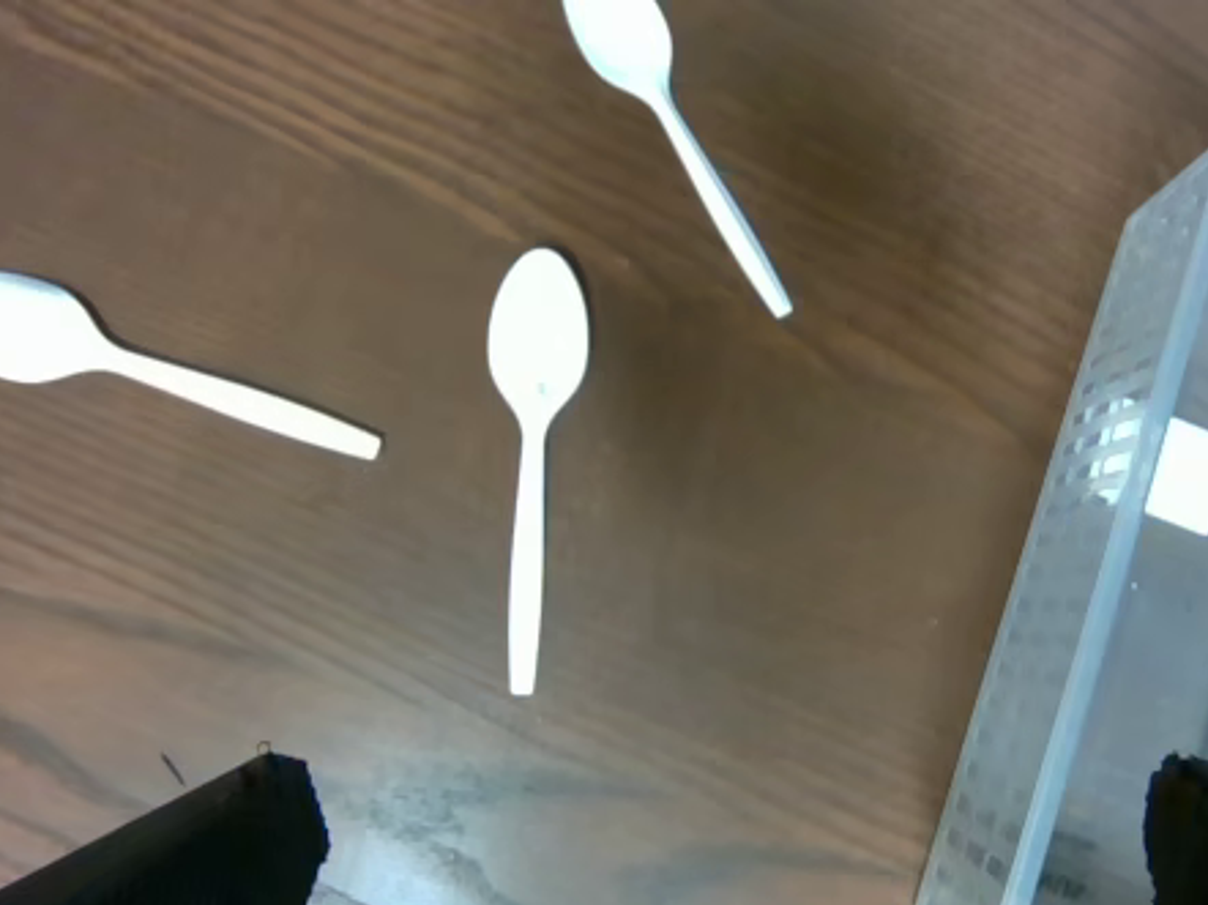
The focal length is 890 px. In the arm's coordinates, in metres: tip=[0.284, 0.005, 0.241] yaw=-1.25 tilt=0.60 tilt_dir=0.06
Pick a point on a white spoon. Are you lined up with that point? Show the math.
White spoon: at (537, 313)
Spot straight below the gripper: (604, 661)
Offset right in the image ≈ -0.029 m
Offset up in the image ≈ 0.134 m
Image right, in the arm's axes = (cos(yaw), sin(yaw)) = (cos(-1.25), sin(-1.25)) = (0.315, -0.949)
Image up, in the arm's axes = (-sin(yaw), cos(yaw)) = (0.949, 0.315)
Move = offset right × image right + offset up × image up = -0.029 × (0.315, -0.949) + 0.134 × (0.949, 0.315) = (0.118, 0.070) m
Target = tip + move = (0.284, 0.005) + (0.118, 0.070) = (0.402, 0.075) m
Distance to move = √(0.118² + 0.070²) = 0.137 m
Lined up (within 0.02 m)? 0.137 ≥ 0.02, so no
